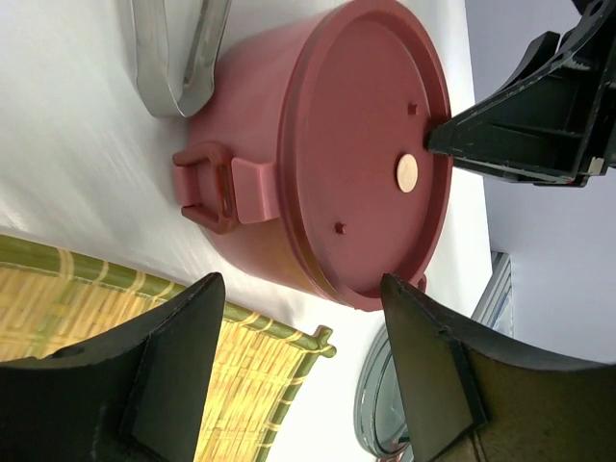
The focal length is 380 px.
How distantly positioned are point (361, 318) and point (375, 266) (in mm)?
125

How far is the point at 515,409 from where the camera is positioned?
2.22 inches

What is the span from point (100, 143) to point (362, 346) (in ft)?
0.811

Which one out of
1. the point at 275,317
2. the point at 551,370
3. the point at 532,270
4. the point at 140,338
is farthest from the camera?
the point at 532,270

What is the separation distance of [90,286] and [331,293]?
9.4 centimetres

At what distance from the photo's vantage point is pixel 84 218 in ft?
0.472

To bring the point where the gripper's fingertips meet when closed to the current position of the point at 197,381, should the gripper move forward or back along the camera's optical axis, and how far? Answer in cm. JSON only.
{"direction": "back", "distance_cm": 3.6}

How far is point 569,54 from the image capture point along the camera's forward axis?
0.648 ft

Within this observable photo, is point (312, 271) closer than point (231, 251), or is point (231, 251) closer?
point (312, 271)

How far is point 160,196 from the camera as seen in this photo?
0.544 feet

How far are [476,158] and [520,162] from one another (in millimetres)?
25

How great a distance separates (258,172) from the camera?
125 mm

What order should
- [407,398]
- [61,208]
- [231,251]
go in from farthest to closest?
[231,251] > [61,208] > [407,398]

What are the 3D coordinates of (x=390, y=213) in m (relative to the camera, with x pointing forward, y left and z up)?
(0.199, -0.043, 0.011)

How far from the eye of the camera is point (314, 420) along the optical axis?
10.90 inches

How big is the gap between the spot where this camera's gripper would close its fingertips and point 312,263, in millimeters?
11

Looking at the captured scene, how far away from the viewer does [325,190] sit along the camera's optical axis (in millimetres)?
154

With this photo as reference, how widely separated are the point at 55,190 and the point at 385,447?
1.105ft

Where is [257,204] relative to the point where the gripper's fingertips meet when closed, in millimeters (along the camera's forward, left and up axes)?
(-20, 16, 30)

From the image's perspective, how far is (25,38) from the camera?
124 mm

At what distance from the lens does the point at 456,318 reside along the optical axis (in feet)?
0.320

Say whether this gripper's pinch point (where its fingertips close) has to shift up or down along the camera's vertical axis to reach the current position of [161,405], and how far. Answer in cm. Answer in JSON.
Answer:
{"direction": "down", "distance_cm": 2.0}

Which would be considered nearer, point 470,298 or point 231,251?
point 231,251

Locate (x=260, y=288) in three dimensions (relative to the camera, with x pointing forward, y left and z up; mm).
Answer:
(218, 28, -31)

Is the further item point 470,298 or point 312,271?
point 470,298

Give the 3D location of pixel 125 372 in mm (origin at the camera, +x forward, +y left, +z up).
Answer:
(69, 34, -26)

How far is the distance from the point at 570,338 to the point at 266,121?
0.771 metres
